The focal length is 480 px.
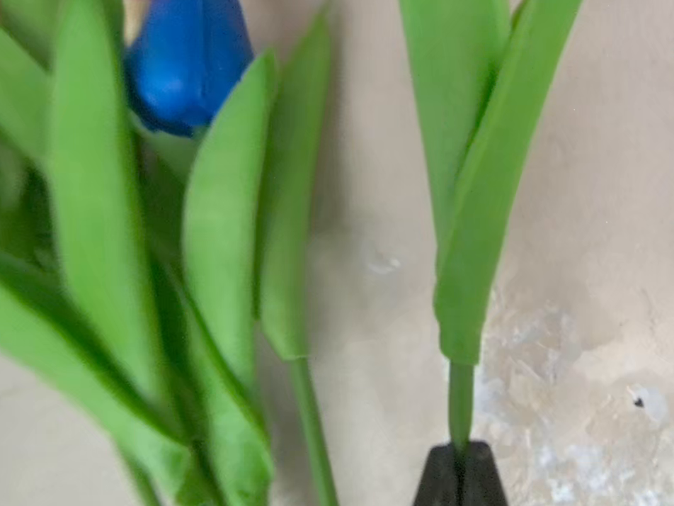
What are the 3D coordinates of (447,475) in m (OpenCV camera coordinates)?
(0.020, 0.036, 0.085)

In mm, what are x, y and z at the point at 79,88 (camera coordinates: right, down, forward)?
(-56, -36, 124)

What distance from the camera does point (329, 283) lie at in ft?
0.542

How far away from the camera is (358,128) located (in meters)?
0.164

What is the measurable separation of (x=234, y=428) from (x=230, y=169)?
61 mm

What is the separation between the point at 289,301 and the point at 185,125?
5.2 centimetres

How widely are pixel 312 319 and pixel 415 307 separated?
3.5 cm

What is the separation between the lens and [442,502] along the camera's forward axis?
79 mm

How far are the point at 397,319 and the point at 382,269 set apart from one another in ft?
0.052

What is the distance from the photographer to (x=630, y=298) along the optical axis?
0.127 m

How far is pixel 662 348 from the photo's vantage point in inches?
4.84

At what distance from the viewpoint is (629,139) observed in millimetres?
128

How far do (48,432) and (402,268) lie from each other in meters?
0.141

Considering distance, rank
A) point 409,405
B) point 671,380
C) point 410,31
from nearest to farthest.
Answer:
point 410,31 → point 671,380 → point 409,405

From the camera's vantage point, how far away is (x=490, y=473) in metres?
0.084

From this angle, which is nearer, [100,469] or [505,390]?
[505,390]

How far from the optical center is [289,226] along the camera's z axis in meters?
0.140

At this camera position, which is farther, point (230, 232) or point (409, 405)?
point (409, 405)

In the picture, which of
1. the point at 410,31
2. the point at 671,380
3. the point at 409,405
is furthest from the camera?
the point at 409,405

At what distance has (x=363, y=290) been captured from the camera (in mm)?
160

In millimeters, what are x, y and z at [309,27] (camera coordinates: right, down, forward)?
(-8, -72, 166)

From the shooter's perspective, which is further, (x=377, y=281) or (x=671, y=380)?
(x=377, y=281)

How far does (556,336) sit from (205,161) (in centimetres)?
10.7
